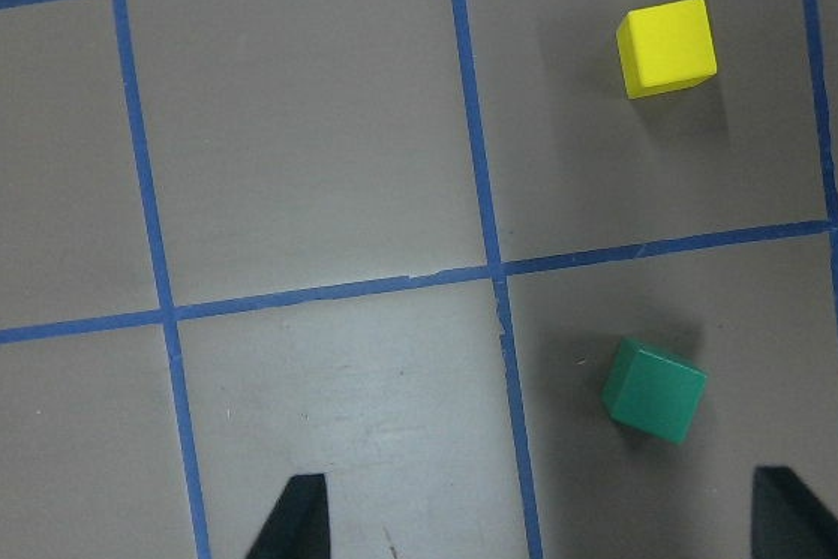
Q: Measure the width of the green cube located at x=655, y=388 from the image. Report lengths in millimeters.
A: 62 millimeters.
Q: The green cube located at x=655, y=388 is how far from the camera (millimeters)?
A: 445 millimeters.
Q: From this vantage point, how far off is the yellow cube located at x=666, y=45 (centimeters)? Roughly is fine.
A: 44 centimeters.
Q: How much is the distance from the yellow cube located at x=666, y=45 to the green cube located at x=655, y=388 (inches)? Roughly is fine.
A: 9 inches.
